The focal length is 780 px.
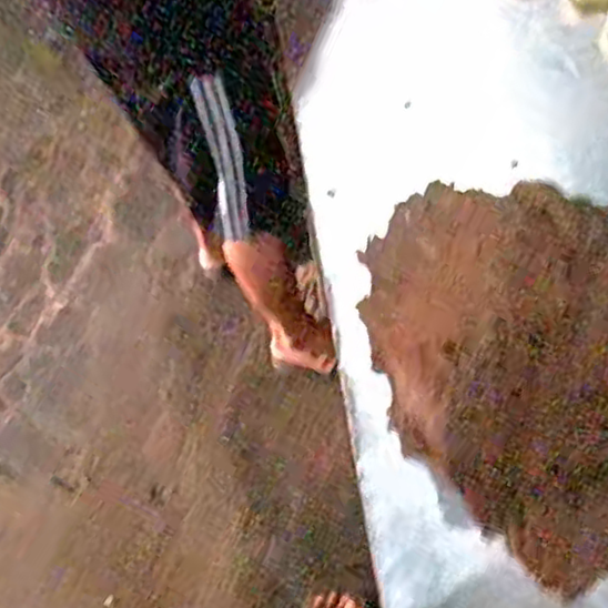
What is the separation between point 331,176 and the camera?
72.0 centimetres

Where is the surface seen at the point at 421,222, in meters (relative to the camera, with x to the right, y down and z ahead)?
(0.101, -0.066, 0.677)

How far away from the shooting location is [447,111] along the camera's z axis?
0.736m

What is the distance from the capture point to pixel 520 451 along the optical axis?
21.24 inches

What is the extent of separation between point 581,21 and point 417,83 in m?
0.170

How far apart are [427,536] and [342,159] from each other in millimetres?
345

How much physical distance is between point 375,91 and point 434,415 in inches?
12.96

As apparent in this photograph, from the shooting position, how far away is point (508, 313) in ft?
1.833

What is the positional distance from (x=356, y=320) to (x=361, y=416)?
0.083m

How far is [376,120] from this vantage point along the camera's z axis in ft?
2.401

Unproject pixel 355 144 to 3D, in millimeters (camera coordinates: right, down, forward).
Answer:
(49, -136, 724)

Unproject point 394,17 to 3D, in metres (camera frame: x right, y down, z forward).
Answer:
(0.089, -0.264, 0.792)

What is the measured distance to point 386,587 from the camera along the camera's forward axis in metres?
0.529

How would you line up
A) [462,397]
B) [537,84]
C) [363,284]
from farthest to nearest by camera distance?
[537,84] > [363,284] > [462,397]

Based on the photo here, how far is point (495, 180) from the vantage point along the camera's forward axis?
0.697 meters

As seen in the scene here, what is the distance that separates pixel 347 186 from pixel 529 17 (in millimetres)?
251

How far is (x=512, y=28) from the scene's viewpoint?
2.550ft

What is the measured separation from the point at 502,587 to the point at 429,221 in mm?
311

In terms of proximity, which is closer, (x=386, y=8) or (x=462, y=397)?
(x=462, y=397)

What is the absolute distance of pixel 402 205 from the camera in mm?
689

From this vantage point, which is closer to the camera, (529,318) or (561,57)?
(529,318)

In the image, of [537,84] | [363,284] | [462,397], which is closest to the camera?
[462,397]
